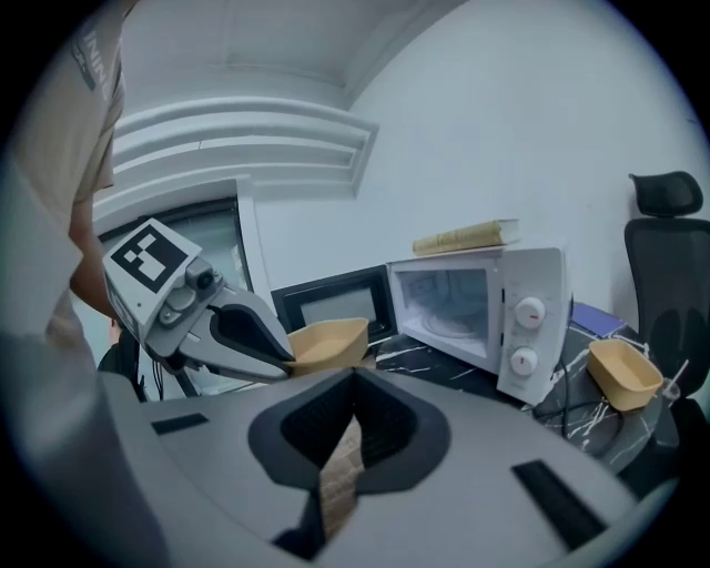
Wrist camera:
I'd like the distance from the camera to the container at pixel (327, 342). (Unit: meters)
0.292 m

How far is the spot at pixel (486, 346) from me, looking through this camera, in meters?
0.290 m

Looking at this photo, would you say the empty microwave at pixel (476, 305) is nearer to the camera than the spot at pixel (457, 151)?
yes

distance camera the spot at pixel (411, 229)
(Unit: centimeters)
104.1 cm

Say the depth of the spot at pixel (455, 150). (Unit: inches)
25.7 in

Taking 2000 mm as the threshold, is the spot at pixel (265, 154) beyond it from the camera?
no

